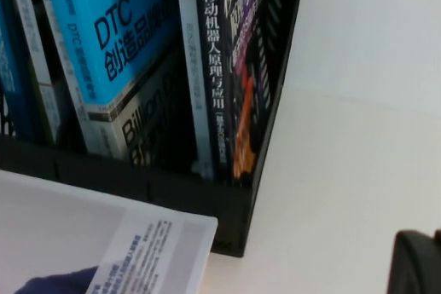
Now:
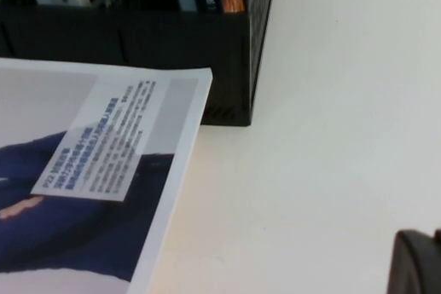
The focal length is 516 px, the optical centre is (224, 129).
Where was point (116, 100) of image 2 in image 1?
[139, 238]
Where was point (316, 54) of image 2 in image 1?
[304, 185]
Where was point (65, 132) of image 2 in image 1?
[97, 267]
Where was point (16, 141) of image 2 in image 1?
[58, 271]
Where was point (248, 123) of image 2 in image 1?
[241, 254]
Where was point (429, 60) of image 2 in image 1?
[396, 207]
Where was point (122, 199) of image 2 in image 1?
out of view
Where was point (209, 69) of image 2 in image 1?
[215, 218]
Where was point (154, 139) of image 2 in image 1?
[167, 284]
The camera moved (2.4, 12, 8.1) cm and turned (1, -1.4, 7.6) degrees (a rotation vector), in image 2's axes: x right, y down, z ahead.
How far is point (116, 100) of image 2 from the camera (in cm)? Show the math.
Match in image 1: (139, 238)
Lens distortion: small
Without the rotation = (139, 238) rotated by (-1, 1.4, -7.6) degrees = (167, 257)
Shift in y = 257 - 100 = 157 px
Pixels from centre = 257 - 129 = 128 px
Depth = (focal length * move down - pixels from centre * move ahead) / shift = (516 * 12 - 128 * 8.1) / 157 = (6192 - 1036.8) / 157 = 5155.2 / 157 = 32.8 cm
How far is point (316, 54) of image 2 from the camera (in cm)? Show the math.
Match in image 1: (304, 185)
Lens distortion: small
Without the rotation = (304, 185) rotated by (-1, 1.4, -7.6) degrees = (324, 182)
Shift in y = 182 - 54 = 128 px
Pixels from centre = 182 - 129 = 53 px
Depth = (focal length * move down - pixels from centre * move ahead) / shift = (516 * 12 - 53 * 8.1) / 128 = (6192 - 429.3) / 128 = 5762.7 / 128 = 45.0 cm
